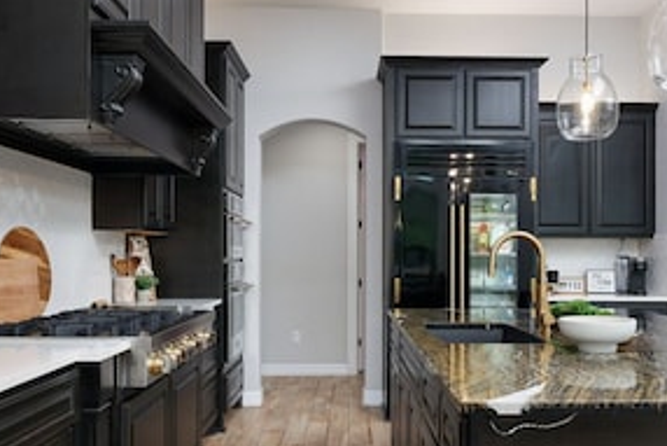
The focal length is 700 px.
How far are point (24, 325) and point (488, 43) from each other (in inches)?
175

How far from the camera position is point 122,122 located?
8.70ft

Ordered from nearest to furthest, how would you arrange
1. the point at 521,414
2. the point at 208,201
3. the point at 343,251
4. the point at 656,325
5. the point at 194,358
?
the point at 521,414, the point at 656,325, the point at 194,358, the point at 208,201, the point at 343,251

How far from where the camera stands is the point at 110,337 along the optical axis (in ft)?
8.55

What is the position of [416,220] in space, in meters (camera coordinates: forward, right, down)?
(5.13, 0.62, -0.01)

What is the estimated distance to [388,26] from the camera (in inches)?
232

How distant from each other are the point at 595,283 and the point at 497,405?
4.96m

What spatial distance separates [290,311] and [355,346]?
756mm

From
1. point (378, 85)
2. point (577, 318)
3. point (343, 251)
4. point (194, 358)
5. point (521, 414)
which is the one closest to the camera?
point (521, 414)

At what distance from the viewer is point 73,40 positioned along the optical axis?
7.64 ft

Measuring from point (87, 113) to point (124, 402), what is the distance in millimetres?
1015

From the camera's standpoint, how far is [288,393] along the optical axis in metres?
6.16

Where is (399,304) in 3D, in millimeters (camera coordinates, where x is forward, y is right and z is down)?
(5137, 499, 607)

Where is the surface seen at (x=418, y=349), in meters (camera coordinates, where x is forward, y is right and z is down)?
(2.28, 0.28, 0.42)

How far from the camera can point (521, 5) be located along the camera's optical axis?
5.69m

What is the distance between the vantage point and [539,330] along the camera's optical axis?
272 cm

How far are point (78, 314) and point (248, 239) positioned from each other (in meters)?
2.43

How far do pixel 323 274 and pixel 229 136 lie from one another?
2525 millimetres

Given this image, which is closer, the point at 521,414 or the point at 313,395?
the point at 521,414

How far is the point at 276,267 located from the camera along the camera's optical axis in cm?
720

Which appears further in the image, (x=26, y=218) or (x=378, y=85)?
(x=378, y=85)

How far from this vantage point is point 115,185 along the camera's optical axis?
3840 mm

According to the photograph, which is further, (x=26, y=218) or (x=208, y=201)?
(x=208, y=201)
